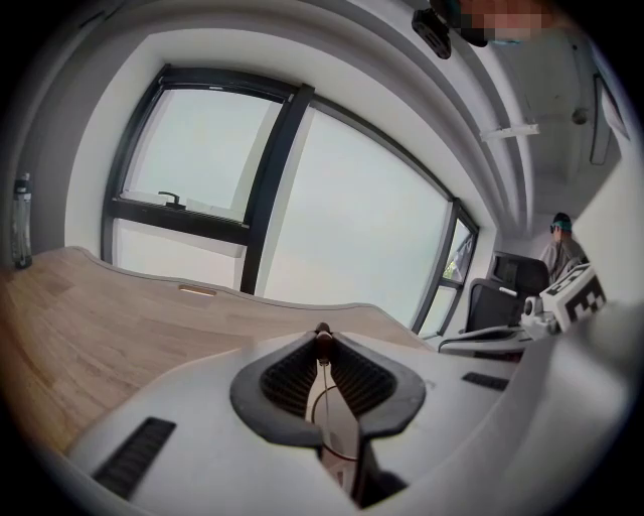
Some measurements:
Estimate the camera's range to the spot at pixel (432,264). Give it in cm. Just the number.
Answer: 138.9
What's the range from the camera to the spot at pixel (183,295) (cm)? Just the number.
Answer: 31.7
Along the viewing direction, how far away is the spoon at pixel (324,348) (cm)? Just the number.
Answer: 9.5
What is the true 3D distance from the spot at pixel (232,265) to the spoon at pixel (324,348) (cm)? Just the number.
Answer: 80.5
